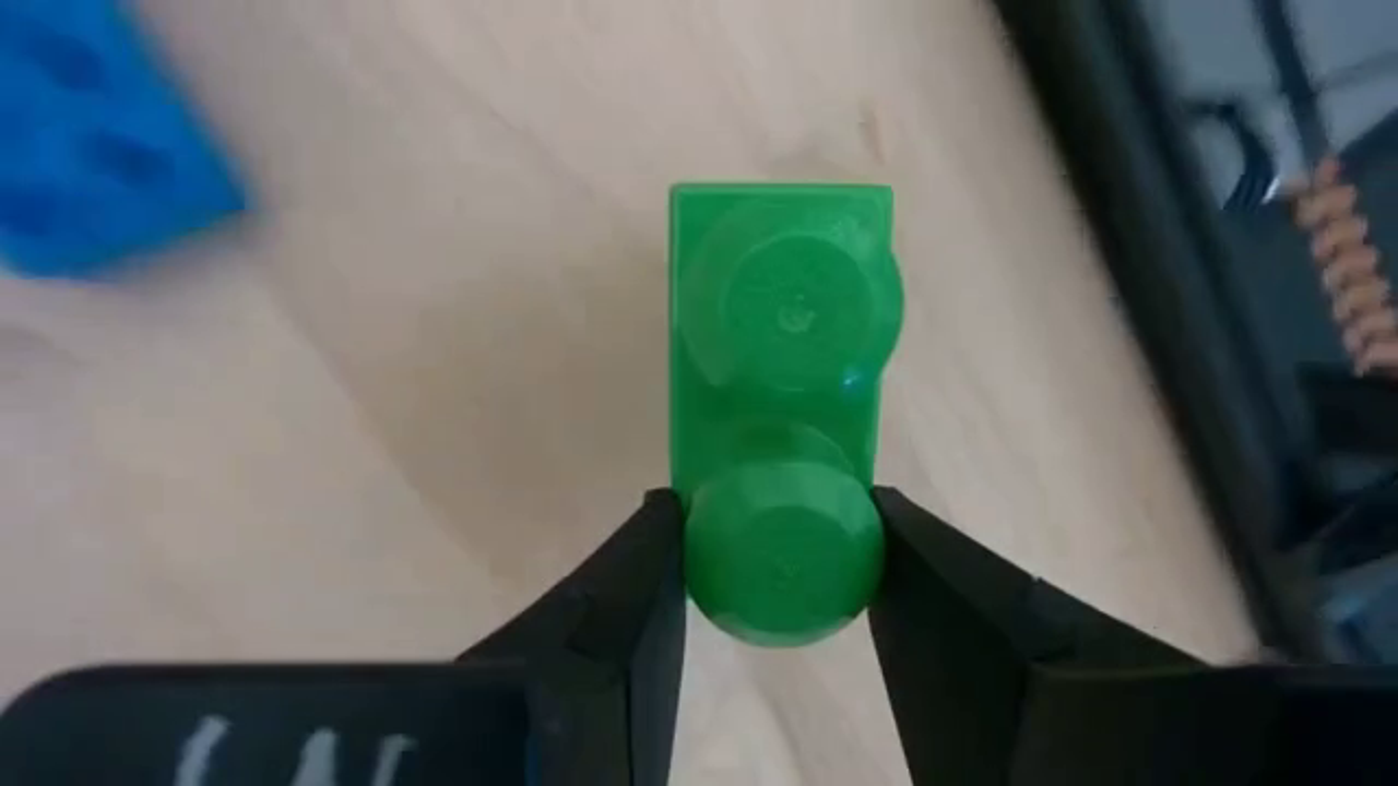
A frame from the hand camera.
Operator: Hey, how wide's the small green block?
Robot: 30 millimetres
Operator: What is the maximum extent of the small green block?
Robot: 60 millimetres
